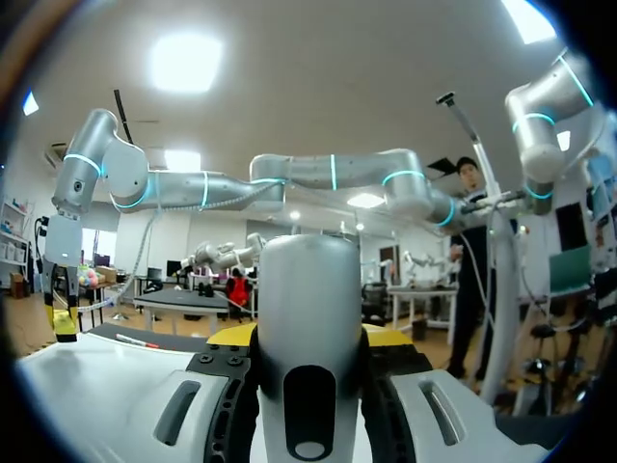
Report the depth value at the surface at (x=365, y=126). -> Maybe 2.140 m.
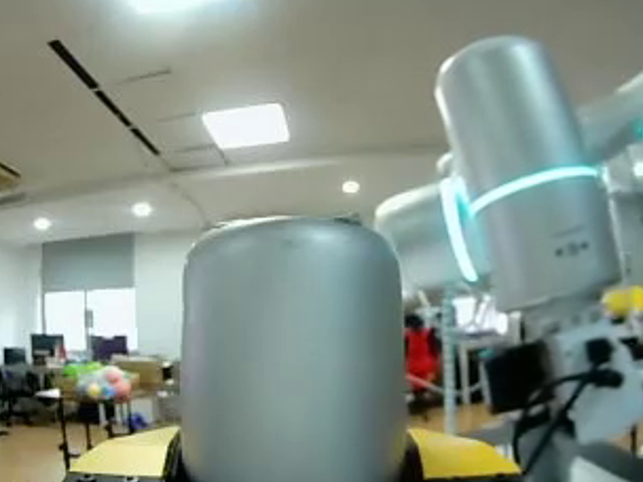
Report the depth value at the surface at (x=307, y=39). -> Maybe 2.475 m.
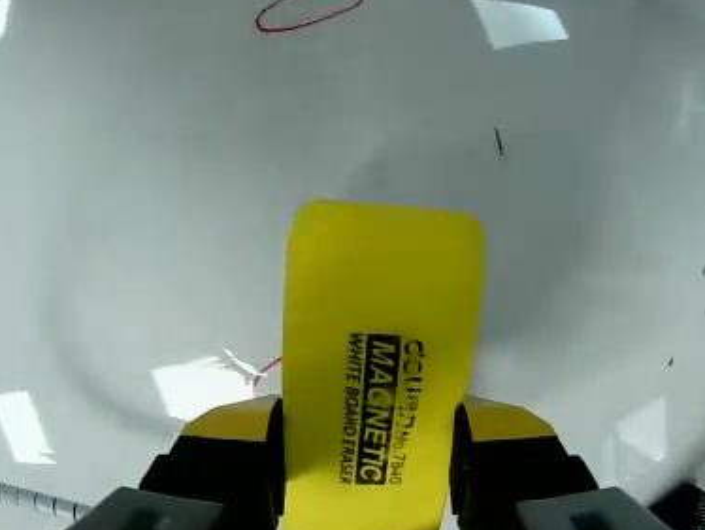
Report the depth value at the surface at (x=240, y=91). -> Maybe 0.155 m.
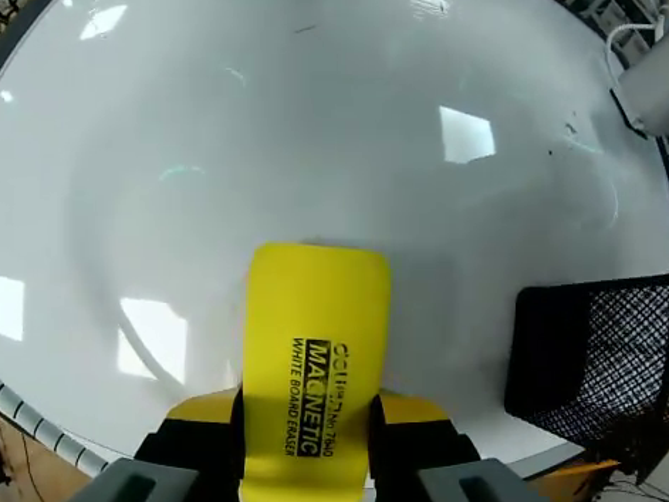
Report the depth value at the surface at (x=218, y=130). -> Maybe 0.132 m.
